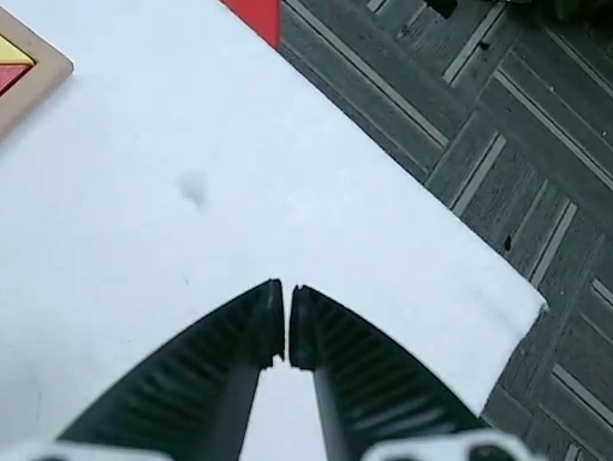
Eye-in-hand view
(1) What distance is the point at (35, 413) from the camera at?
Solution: about 212 millimeters
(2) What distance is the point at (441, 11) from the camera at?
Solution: about 1330 millimeters
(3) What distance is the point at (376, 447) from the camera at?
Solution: about 81 millimeters
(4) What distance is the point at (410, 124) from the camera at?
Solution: about 1255 millimeters
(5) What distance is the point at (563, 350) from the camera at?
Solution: about 1250 millimeters
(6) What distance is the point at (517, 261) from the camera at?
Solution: about 1268 millimeters
